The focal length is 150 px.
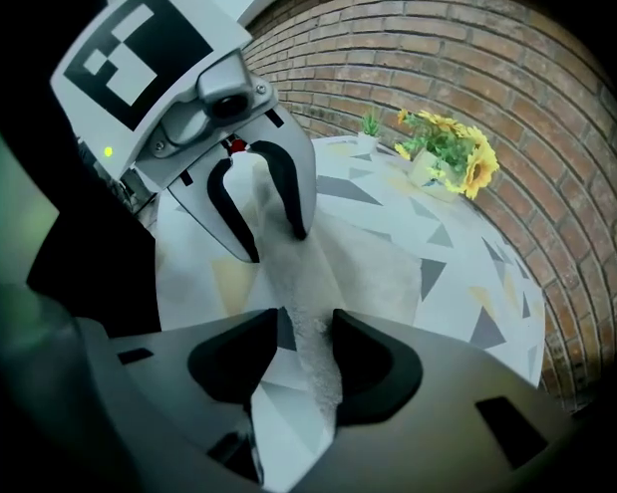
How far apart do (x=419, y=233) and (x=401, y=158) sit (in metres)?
0.305

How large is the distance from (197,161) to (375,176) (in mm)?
305

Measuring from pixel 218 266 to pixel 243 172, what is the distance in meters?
0.198

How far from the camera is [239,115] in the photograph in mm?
63

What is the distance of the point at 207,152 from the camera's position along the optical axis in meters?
0.074

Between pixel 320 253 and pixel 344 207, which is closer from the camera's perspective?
pixel 320 253

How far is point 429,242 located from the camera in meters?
0.186

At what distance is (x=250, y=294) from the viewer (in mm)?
135

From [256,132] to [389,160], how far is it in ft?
1.283

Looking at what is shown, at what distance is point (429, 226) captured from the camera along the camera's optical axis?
0.675 feet

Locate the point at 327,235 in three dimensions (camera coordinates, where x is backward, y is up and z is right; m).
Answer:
(-0.157, 0.012, 0.020)

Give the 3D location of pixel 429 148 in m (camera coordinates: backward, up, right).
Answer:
(-0.217, 0.192, 0.241)

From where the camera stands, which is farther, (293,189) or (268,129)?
(293,189)

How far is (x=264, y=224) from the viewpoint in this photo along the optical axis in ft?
0.519

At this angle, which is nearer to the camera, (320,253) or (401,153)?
(320,253)

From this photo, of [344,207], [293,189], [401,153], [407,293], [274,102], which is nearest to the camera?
[274,102]

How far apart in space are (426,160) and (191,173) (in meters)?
0.369

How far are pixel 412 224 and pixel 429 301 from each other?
119 millimetres

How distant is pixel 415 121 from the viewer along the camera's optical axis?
21.5 centimetres

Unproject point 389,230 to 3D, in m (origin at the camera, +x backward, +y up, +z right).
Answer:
(-0.193, 0.021, 0.112)

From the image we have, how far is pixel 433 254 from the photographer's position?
17.4cm

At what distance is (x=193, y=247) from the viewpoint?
0.157 m

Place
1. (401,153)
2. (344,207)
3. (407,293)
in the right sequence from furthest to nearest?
(401,153)
(344,207)
(407,293)
